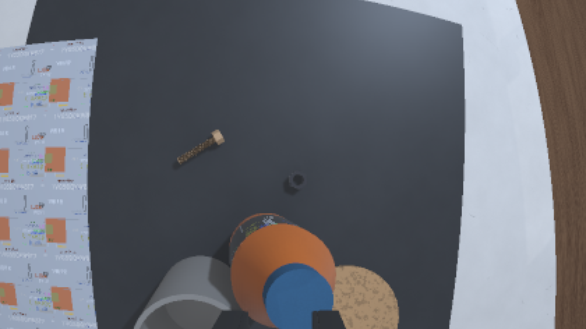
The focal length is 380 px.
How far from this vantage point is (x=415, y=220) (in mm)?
316

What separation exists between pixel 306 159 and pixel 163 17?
167mm

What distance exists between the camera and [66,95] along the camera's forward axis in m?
0.269

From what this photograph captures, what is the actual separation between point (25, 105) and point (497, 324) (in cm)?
49.1

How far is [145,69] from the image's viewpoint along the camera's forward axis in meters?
0.282

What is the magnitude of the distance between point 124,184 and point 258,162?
10.7 cm

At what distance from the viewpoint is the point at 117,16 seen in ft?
0.917

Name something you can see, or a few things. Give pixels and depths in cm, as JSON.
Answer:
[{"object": "mug", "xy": [184, 318], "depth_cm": 27.3}, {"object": "bolt", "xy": [201, 147], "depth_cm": 28.0}, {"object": "nut", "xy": [303, 181], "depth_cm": 29.4}, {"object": "bottle", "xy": [285, 283], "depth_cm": 15.5}, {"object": "coaster", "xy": [360, 315], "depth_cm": 29.8}]

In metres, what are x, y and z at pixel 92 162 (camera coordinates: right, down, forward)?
(-0.158, -0.003, 0.271)

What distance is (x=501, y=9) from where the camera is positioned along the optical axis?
349 millimetres

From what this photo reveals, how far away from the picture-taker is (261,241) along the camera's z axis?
0.190 metres

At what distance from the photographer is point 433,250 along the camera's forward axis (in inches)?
12.51

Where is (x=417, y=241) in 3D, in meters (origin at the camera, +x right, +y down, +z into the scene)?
(0.109, 0.067, 0.315)

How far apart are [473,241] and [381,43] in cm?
20.3

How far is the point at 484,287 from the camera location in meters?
0.327
